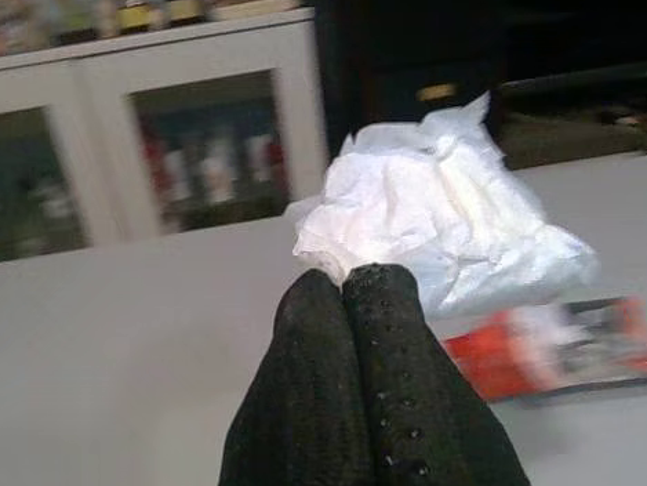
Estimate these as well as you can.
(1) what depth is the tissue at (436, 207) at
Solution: about 5.0 inches
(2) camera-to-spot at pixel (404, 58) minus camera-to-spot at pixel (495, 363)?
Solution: about 25.6 inches
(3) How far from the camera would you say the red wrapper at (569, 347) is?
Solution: about 11.2 inches
